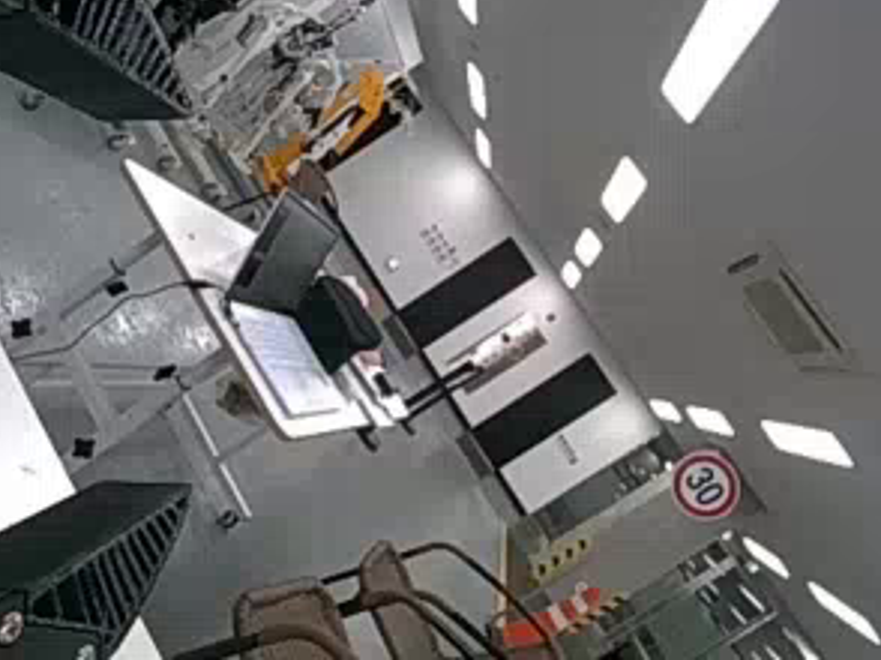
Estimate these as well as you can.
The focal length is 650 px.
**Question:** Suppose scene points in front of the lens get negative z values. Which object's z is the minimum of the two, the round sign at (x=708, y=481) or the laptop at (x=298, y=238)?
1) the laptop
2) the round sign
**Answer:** 2

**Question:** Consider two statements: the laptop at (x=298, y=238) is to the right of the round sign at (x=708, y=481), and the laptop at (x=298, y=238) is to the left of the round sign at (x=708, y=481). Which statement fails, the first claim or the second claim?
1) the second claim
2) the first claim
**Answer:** 2

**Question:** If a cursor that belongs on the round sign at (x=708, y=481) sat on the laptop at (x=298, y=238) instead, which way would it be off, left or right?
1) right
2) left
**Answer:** 2

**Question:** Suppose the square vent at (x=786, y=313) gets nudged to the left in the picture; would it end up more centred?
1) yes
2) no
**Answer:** 1

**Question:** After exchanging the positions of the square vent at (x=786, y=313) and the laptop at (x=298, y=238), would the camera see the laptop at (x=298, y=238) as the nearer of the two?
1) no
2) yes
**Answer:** 1

